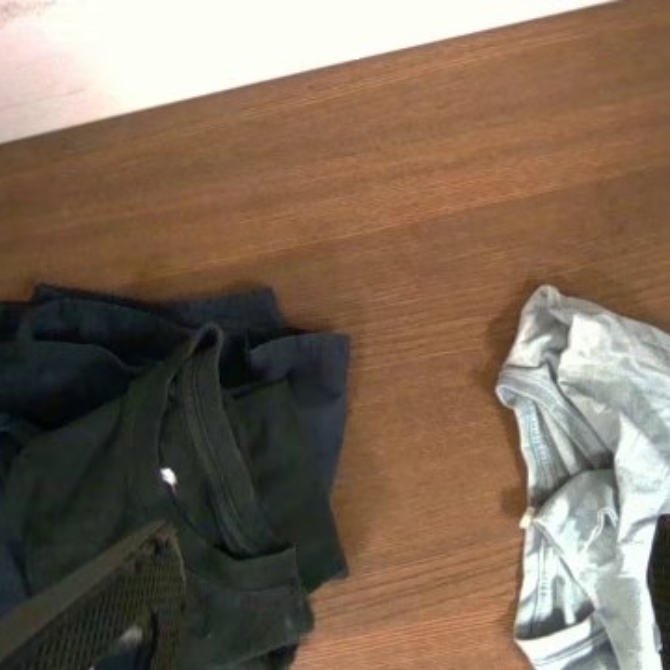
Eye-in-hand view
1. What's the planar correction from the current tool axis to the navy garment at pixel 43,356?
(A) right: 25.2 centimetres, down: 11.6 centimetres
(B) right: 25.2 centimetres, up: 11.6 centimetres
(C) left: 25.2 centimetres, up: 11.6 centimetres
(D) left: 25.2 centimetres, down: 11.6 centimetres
D
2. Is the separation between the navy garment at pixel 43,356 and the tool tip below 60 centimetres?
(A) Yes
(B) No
A
